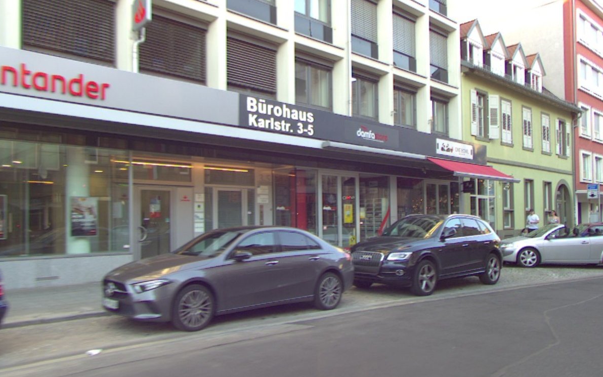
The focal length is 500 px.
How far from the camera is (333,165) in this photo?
54.8 feet

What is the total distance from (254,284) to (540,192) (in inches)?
1001

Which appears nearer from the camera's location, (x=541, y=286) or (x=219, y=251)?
(x=219, y=251)

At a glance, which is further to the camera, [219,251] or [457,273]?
[457,273]

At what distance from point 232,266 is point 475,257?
256 inches

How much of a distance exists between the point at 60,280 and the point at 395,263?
7.01m

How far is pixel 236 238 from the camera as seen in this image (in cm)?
773

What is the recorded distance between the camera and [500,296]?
1001 cm

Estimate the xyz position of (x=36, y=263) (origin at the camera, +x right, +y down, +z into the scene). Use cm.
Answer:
(-548, 149, 1003)

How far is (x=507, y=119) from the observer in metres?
26.1

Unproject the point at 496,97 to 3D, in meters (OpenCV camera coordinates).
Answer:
(9.32, -4.17, 24.90)

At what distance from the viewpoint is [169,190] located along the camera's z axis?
13.5 m

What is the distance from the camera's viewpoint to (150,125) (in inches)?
435

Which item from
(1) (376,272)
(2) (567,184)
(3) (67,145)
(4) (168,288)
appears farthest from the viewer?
(2) (567,184)

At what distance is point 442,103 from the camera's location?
23.5m

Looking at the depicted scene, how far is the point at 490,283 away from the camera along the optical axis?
12050mm

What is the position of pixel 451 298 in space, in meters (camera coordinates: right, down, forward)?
(2.90, 2.07, 9.88)

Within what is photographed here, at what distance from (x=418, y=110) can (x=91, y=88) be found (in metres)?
14.5

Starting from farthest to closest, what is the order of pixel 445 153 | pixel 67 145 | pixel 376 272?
pixel 445 153 → pixel 67 145 → pixel 376 272

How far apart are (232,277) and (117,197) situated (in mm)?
5399

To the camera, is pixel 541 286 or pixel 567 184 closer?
pixel 541 286

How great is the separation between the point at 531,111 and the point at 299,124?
19.2 meters

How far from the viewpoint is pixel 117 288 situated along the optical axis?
6.88 metres
